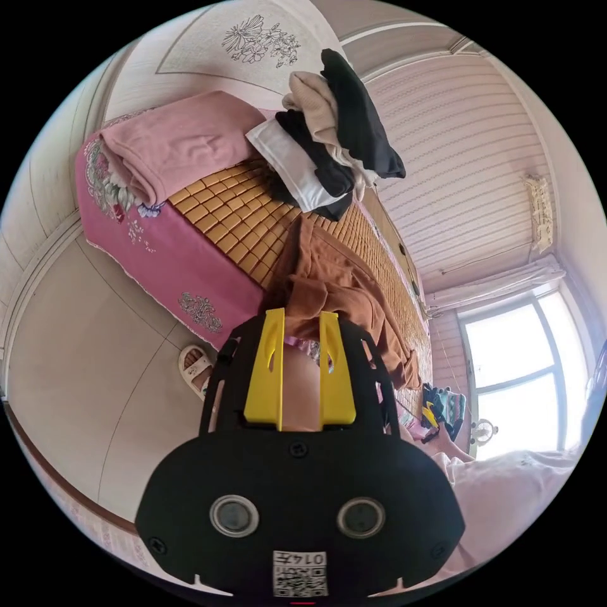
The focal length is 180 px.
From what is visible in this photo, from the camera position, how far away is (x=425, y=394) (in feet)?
3.37

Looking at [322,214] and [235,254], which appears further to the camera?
[322,214]

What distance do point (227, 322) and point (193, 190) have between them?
0.917ft

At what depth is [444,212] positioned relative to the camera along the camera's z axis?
1619 mm

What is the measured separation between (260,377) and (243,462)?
38mm

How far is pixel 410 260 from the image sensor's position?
2.08 meters

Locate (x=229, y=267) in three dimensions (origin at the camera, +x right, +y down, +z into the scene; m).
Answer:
(-0.134, -0.076, 0.292)

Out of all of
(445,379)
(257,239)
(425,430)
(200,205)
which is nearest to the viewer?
(200,205)

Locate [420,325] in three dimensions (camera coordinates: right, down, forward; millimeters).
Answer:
(1075, 142, 1454)

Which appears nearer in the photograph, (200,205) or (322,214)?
(200,205)

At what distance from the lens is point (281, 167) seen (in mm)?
333

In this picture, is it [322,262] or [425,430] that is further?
[425,430]

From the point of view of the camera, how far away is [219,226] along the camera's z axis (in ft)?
0.93

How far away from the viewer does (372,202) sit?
143.8cm

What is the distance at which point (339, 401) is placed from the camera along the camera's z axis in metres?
0.07

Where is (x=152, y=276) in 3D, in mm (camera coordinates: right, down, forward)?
(-374, -83, 336)

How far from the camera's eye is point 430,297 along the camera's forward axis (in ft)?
8.09

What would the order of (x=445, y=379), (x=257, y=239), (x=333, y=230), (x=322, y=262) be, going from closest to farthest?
(x=257, y=239)
(x=322, y=262)
(x=333, y=230)
(x=445, y=379)

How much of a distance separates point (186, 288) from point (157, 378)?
1.654ft

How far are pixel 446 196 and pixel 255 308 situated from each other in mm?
2513

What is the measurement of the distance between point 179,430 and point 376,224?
67.19 inches

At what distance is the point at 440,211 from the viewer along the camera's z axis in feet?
5.38

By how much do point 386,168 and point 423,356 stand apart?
1.47m
